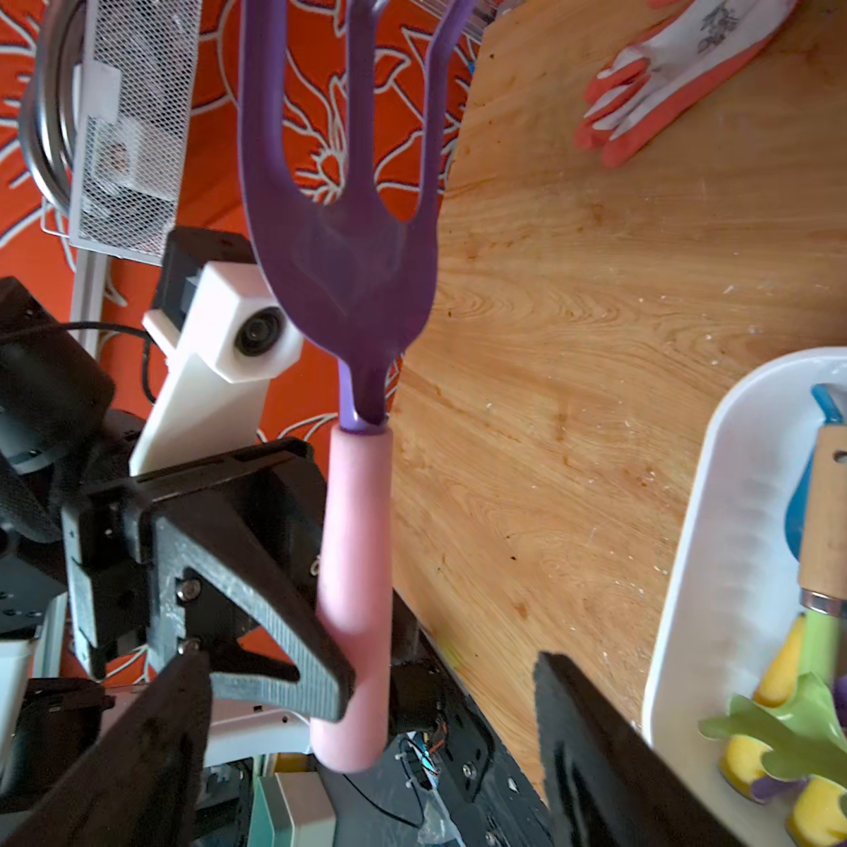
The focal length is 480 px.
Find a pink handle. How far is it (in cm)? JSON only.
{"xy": [363, 613], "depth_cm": 14.5}
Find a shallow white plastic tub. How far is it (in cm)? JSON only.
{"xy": [730, 610], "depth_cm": 28.7}
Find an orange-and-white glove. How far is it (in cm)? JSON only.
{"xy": [693, 51], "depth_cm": 35.6}
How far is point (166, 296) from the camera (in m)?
0.18
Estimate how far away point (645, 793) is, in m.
0.06
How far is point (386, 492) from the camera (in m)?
0.14
